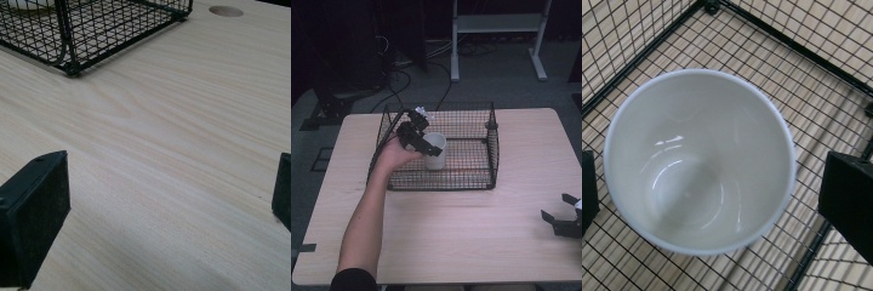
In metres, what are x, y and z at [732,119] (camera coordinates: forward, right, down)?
(0.135, 0.002, -0.013)

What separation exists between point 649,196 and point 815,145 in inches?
5.69

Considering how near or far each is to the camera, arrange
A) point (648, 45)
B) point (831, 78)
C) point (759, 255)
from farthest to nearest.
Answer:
point (831, 78) > point (648, 45) > point (759, 255)

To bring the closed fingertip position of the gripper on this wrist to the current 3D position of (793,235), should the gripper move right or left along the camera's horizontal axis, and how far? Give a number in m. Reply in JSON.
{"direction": "right", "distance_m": 0.057}

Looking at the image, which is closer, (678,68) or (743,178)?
(743,178)

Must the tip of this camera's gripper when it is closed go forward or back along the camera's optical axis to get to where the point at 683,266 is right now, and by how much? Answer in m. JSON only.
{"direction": "forward", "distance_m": 0.070}

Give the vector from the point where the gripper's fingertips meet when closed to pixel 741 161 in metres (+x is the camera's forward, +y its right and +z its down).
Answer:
(0.039, 0.016, 0.002)

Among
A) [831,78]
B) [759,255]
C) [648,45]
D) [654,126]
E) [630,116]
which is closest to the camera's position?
[630,116]

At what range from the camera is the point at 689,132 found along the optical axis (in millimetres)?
163

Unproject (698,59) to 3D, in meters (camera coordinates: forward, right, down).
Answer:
(0.245, -0.027, -0.080)

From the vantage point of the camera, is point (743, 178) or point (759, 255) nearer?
point (743, 178)

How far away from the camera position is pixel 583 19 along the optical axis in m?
0.235

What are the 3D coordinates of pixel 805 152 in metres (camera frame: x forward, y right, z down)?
(0.233, 0.064, 0.006)

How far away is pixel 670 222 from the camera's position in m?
0.188

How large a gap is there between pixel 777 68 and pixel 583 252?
225mm

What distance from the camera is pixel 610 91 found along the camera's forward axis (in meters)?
0.215

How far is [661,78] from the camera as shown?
10.5 centimetres

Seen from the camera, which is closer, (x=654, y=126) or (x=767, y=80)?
(x=654, y=126)

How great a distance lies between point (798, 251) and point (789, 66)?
16.3 centimetres

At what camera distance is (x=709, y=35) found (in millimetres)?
256

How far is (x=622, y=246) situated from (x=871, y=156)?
0.704 feet

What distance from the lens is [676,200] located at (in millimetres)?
195

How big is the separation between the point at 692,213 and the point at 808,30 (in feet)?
0.711

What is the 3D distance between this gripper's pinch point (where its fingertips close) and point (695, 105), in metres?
0.035

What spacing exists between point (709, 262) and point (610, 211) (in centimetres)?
8.1

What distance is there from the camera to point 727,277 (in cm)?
18.8

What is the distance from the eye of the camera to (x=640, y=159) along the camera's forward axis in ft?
0.472
